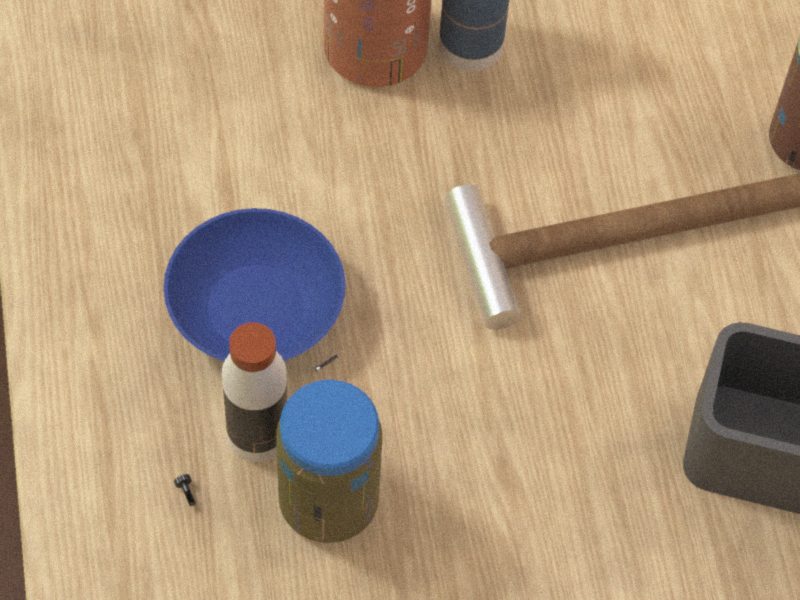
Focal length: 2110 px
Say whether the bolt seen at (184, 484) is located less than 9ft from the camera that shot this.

yes

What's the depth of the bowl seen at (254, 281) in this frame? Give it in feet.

5

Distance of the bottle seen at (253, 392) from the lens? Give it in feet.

5

